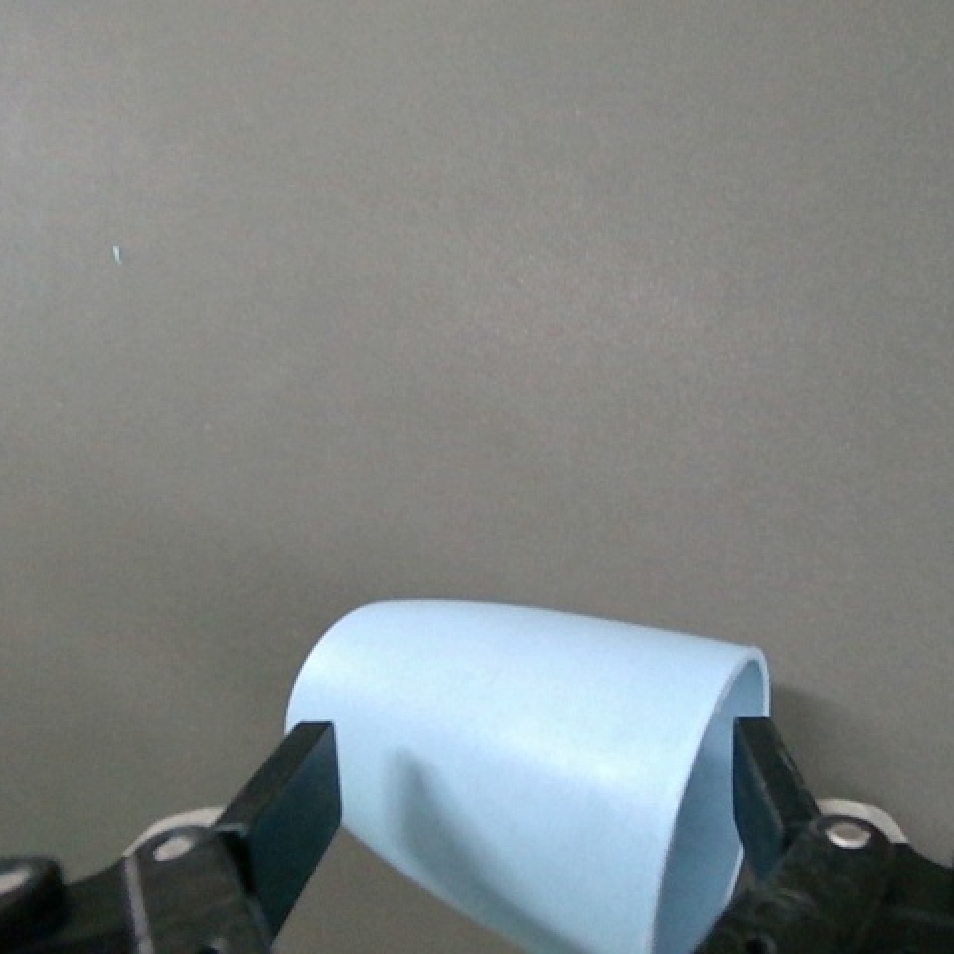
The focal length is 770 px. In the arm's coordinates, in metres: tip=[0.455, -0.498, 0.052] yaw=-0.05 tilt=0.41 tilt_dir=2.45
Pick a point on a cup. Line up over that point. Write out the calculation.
Cup: at (533, 756)
Going straight down, the gripper lands at: (538, 776)
Error right in the image ≈ 0.009 m
Error up in the image ≈ 0.008 m
Image right, in the arm's axes = (cos(yaw), sin(yaw)) = (cos(-0.05), sin(-0.05)) = (0.999, -0.050)
Image up, in the arm's axes = (-sin(yaw), cos(yaw)) = (0.050, 0.999)
Move = error right × image right + error up × image up = 0.009 × (0.999, -0.050) + 0.008 × (0.050, 0.999) = (0.009, 0.008) m
Goal = tip + move = (0.455, -0.498) + (0.009, 0.008) = (0.464, -0.490) m
Length of the move = √(0.009² + 0.008²) = 0.012 m
Lined up before the move (within 0.02 m)? 0.012 < 0.02, so yes
